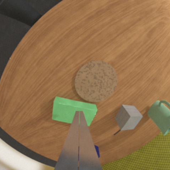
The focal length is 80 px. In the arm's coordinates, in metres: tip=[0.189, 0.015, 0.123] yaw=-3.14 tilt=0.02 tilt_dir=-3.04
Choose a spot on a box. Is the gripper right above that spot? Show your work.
Box: at (69, 108)
Where the gripper would land: (78, 97)
Error right in the picture ≈ -0.021 m
Error up in the picture ≈ -0.014 m
Picture right, in the arm's axes = (cos(yaw), sin(yaw)) = (cos(-3.14), sin(-3.14)) = (-1.000, -0.002)
Picture up, in the arm's axes = (-sin(yaw), cos(yaw)) = (0.002, -1.000)
Move = error right · picture right + error up · picture up = -0.021 · (-1.000, -0.002) + (-0.014) · (0.002, -1.000) = (0.021, 0.014) m
New position = tip + move = (0.189, 0.015) + (0.021, 0.014) = (0.210, 0.029) m
Distance to move = √(0.021² + 0.014²) = 0.025 m
Lined up (within 0.02 m)? 0.025 ≥ 0.02, so no
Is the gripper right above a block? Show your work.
Block: at (127, 117)
Where the gripper would land: (78, 97)
Error right in the picture ≈ 0.116 m
Error up in the picture ≈ -0.033 m
Picture right, in the arm's axes = (cos(yaw), sin(yaw)) = (cos(-3.14), sin(-3.14)) = (-1.000, -0.002)
Picture up, in the arm's axes = (-sin(yaw), cos(yaw)) = (0.002, -1.000)
Move = error right · picture right + error up · picture up = 0.116 · (-1.000, -0.002) + (-0.033) · (0.002, -1.000) = (-0.116, 0.033) m
New position = tip + move = (0.189, 0.015) + (-0.116, 0.033) = (0.073, 0.048) m
Distance to move = √((-0.116)² + 0.033²) = 0.121 m
Lined up (within 0.02 m)? 0.121 ≥ 0.02, so no
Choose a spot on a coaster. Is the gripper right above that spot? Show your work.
Coaster: at (96, 81)
Where the gripper would land: (78, 97)
Error right in the picture ≈ 0.035 m
Error up in the picture ≈ 0.042 m
Picture right, in the arm's axes = (cos(yaw), sin(yaw)) = (cos(-3.14), sin(-3.14)) = (-1.000, -0.002)
Picture up, in the arm's axes = (-sin(yaw), cos(yaw)) = (0.002, -1.000)
Move = error right · picture right + error up · picture up = 0.035 · (-1.000, -0.002) + 0.042 · (0.002, -1.000) = (-0.035, -0.042) m
New position = tip + move = (0.189, 0.015) + (-0.035, -0.042) = (0.154, -0.027) m
Distance to move = √((-0.035)² + (-0.042)²) = 0.055 m
Lined up (within 0.02 m)? 0.055 ≥ 0.02, so no
